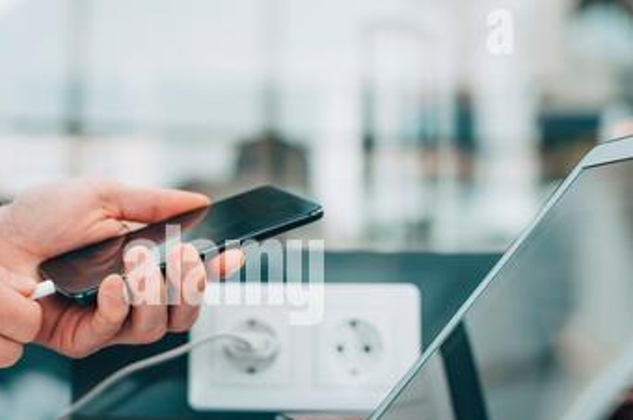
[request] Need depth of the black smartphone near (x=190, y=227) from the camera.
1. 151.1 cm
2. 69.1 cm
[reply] 2.
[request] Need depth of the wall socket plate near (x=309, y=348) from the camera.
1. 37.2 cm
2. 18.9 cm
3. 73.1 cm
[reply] 3.
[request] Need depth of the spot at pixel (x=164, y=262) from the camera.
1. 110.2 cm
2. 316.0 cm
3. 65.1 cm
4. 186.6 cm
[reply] 3.
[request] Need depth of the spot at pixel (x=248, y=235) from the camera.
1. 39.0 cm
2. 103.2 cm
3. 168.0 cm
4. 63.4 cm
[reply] 4.
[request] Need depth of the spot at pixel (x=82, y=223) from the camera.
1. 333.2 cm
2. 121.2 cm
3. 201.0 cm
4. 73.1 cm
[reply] 4.
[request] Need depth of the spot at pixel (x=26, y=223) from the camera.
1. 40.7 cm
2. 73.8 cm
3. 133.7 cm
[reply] 2.
